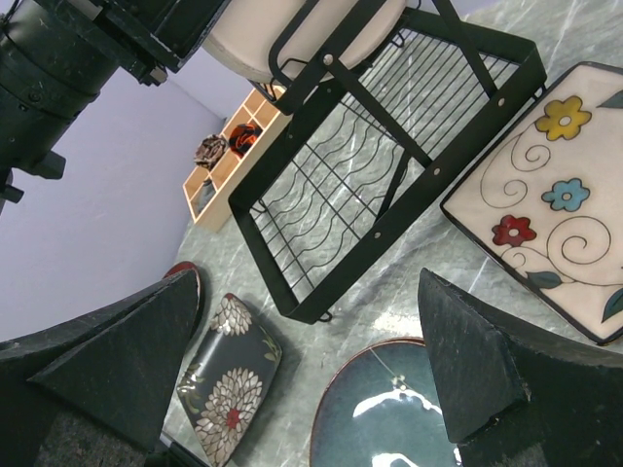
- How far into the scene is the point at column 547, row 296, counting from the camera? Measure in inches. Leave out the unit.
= 13.1
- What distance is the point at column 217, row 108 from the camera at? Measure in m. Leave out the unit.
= 0.998
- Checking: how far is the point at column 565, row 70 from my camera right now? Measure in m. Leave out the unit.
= 0.419
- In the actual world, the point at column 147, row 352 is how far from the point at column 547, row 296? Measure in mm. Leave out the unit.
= 337
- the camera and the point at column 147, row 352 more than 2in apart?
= yep
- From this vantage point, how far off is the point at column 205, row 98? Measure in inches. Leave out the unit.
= 38.2
